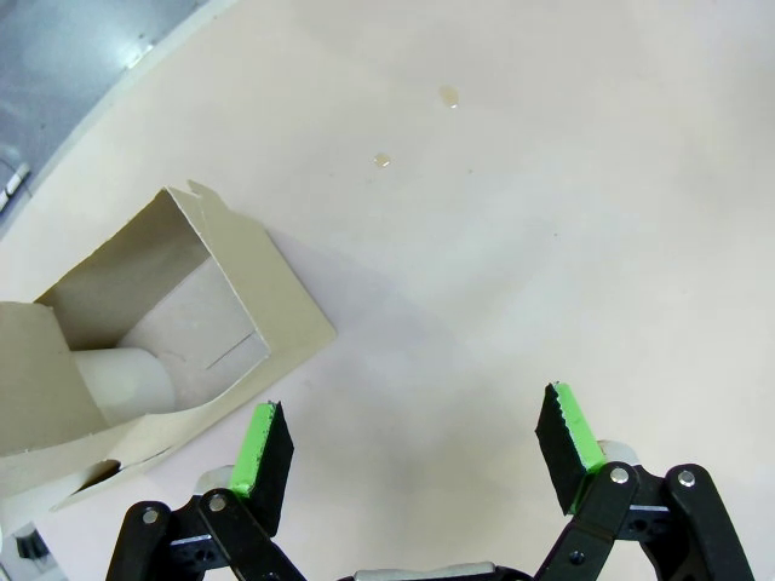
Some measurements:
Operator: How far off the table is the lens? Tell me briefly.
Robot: The camera is 24 cm above the table.
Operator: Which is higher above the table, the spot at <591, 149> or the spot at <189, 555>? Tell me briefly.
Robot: Of the spot at <591, 149> and the spot at <189, 555>, the spot at <189, 555> is higher.
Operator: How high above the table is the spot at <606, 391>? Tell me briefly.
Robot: Measured up from the table, the spot at <606, 391> is at 0 cm.
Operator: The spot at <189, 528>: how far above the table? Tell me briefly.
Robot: The spot at <189, 528> is 16 cm above the table.
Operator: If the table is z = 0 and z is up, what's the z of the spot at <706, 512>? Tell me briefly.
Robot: The spot at <706, 512> is 16 cm above the table.
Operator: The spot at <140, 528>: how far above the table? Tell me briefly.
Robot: Relative to the table, the height of the spot at <140, 528> is 17 cm.
